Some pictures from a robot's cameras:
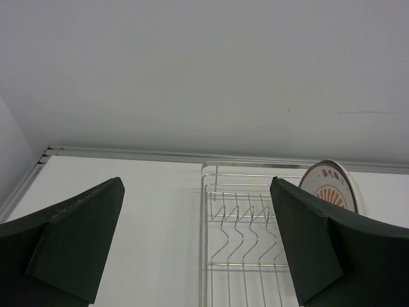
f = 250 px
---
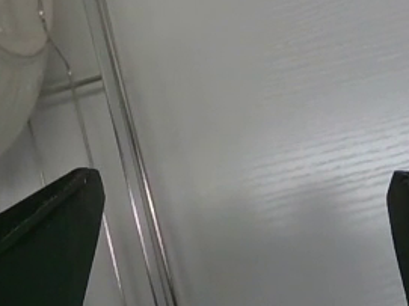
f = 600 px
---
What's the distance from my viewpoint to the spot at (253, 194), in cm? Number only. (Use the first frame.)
62.7
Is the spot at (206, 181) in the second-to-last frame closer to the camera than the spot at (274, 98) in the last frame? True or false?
false
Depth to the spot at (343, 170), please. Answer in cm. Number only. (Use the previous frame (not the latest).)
40.6
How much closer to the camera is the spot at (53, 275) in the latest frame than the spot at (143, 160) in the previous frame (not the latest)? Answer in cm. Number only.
59.1
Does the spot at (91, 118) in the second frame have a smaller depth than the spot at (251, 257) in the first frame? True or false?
true
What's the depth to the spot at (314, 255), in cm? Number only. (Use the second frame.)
33.7
